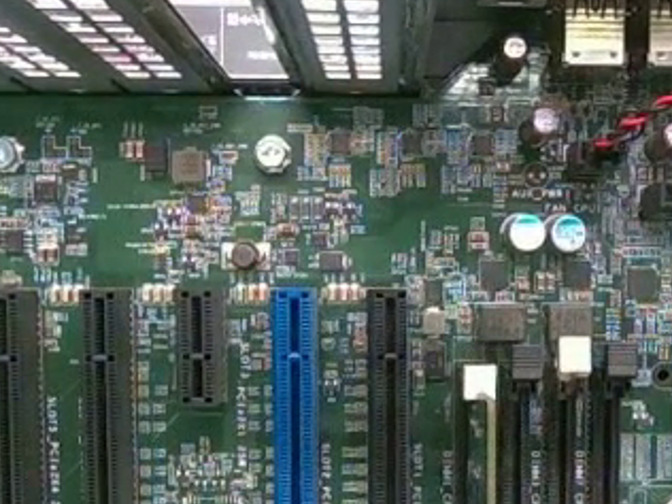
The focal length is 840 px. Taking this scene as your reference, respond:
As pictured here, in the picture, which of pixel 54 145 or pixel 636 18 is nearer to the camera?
pixel 636 18

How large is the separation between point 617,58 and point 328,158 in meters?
0.065

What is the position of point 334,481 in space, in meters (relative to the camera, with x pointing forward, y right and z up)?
(0.186, 0.000, -0.052)

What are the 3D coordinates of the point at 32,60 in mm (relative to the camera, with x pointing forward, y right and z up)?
(167, -56, 36)

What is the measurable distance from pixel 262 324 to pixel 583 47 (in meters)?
0.091

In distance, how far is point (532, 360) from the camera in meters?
0.166

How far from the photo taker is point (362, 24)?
0.139 meters

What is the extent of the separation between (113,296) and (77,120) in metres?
0.040

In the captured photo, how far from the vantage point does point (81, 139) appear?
19.3 centimetres

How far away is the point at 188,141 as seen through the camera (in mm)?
192

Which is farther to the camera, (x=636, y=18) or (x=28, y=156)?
(x=28, y=156)

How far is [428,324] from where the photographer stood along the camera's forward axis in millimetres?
185

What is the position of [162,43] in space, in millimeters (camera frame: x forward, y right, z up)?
(155, -30, 36)

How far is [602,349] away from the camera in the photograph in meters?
0.178

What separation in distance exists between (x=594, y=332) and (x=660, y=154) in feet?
0.138

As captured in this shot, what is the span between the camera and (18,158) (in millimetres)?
193

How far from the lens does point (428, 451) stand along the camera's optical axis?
0.608 ft

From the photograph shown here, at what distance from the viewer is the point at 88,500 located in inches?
7.41

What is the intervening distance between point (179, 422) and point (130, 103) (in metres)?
0.071

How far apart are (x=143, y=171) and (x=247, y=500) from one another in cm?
7.7
